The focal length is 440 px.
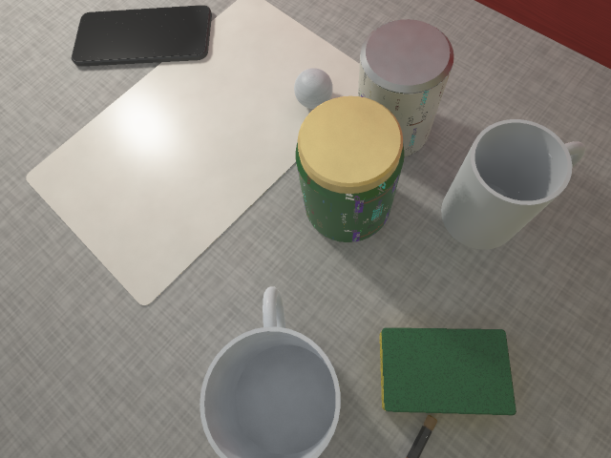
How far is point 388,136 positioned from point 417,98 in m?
0.06

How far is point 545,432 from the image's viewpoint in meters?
0.34

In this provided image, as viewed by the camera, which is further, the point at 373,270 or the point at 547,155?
the point at 373,270

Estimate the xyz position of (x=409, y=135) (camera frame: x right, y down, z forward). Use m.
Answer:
(0.094, -0.084, 0.398)

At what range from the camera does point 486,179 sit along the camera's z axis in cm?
41.5

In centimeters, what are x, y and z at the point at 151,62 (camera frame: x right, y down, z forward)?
(-17.6, -19.0, 50.2)

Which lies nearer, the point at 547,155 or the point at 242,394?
the point at 547,155

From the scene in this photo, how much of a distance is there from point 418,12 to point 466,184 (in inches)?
10.65

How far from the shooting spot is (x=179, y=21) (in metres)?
0.51

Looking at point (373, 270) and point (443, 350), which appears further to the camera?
point (373, 270)

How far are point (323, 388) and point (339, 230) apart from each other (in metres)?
0.13

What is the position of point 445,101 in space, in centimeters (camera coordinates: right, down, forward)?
(14.6, -13.3, 45.9)

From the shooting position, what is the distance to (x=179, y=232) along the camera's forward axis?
0.43 meters

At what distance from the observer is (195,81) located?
491mm

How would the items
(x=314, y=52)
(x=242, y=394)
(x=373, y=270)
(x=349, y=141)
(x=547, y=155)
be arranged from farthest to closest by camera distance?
(x=314, y=52)
(x=373, y=270)
(x=242, y=394)
(x=547, y=155)
(x=349, y=141)

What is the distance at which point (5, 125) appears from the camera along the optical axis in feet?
1.61

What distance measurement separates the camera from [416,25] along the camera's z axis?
1.174ft

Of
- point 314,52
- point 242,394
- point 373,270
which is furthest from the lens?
point 314,52

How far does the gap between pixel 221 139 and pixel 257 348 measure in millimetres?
223

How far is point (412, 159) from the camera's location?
438 mm

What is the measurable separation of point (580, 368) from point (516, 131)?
201 millimetres

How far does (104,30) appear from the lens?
51.7 cm

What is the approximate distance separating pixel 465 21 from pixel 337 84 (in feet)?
0.54
